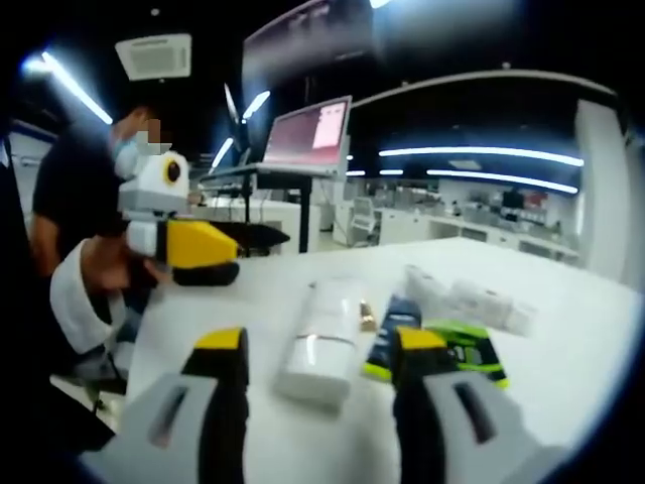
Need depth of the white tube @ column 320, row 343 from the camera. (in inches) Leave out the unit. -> 4.6
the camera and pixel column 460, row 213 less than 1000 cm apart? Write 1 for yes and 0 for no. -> 1
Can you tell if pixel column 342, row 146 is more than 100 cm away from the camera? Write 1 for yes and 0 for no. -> 0
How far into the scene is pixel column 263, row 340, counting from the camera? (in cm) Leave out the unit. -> 15.6
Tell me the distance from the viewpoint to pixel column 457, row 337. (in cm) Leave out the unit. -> 15.0
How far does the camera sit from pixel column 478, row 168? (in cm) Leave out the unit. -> 361.2
